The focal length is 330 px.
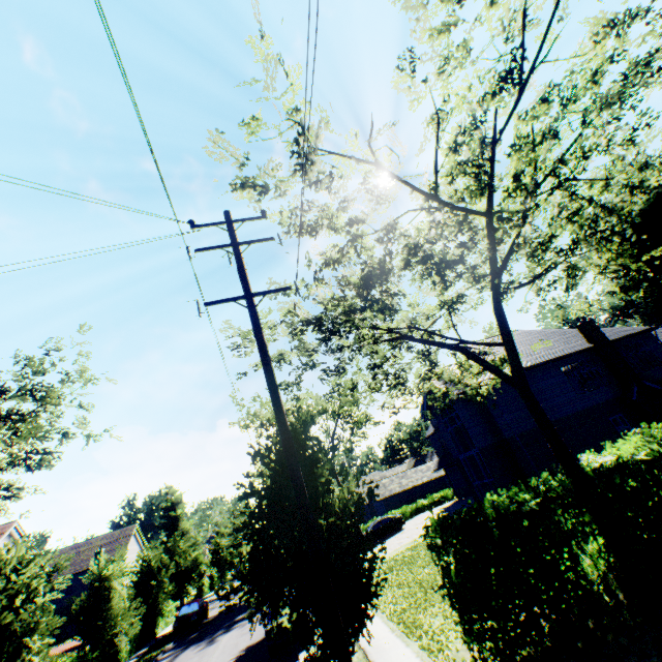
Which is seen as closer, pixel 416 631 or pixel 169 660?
pixel 416 631

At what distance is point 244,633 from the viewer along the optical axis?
18859mm

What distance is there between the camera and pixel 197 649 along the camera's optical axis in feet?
63.8

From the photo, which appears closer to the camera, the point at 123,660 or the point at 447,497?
the point at 123,660

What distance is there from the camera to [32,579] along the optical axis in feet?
42.1

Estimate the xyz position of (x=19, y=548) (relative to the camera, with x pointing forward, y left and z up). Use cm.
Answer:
(1270, 1196, -835)

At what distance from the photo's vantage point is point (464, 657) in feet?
28.1

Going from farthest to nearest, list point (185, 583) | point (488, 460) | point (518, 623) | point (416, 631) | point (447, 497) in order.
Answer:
1. point (447, 497)
2. point (185, 583)
3. point (488, 460)
4. point (416, 631)
5. point (518, 623)

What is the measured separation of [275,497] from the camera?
25.4 feet

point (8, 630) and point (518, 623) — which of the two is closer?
point (518, 623)

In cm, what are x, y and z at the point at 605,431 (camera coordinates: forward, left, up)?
(1978, -1641, -603)

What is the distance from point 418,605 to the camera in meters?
13.0

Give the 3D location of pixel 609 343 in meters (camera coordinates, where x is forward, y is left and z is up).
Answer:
(22.42, -18.88, -0.88)

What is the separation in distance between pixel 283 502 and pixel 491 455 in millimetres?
15592

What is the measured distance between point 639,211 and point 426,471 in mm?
44869

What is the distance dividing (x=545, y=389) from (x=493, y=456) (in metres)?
5.80

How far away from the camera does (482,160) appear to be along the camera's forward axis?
9.10 m

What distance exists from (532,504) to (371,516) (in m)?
52.5

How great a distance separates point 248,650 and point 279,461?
14490 millimetres

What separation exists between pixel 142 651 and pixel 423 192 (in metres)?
35.3

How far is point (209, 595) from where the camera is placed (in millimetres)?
43438

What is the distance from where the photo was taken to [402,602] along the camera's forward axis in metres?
14.1

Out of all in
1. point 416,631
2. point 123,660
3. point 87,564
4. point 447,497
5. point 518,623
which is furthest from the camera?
point 87,564
